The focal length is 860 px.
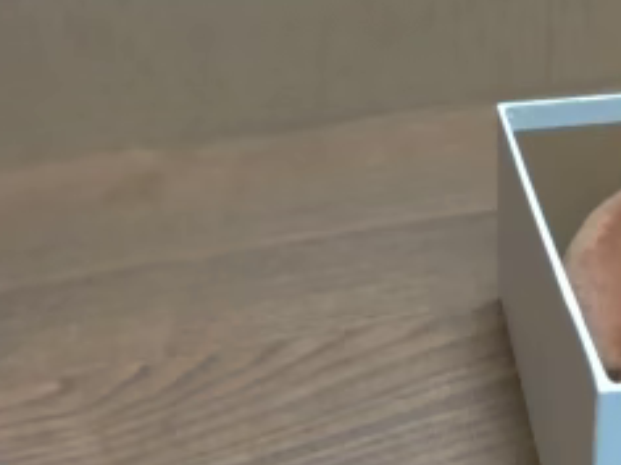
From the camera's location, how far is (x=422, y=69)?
614 mm

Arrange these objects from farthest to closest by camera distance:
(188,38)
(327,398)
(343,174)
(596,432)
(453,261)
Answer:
(188,38) > (343,174) > (453,261) > (327,398) > (596,432)

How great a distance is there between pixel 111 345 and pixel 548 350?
0.752ft

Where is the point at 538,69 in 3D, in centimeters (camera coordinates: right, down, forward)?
(17.1, -12.2, 62.1)

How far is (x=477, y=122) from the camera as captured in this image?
585 mm

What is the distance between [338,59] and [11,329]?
0.28 m

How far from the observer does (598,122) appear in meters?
0.36

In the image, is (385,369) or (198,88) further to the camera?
(198,88)

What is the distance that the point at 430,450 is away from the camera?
331mm

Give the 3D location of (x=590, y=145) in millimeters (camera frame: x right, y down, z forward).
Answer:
(124, -38, 365)

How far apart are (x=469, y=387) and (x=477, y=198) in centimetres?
16.3

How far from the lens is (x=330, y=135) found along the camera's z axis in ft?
1.97

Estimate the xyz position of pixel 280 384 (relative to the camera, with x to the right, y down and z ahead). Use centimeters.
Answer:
(-1.2, 6.6, 37.9)

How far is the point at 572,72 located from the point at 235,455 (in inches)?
16.33

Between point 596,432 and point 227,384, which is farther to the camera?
point 227,384

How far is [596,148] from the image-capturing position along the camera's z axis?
1.201ft

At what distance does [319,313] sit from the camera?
0.42 m

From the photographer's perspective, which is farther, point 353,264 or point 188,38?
point 188,38

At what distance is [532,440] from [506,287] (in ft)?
0.24

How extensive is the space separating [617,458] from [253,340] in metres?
0.22

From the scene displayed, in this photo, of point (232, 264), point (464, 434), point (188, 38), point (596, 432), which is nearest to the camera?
point (596, 432)

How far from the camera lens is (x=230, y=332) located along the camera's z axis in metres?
0.42

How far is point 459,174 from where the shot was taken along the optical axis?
0.52m
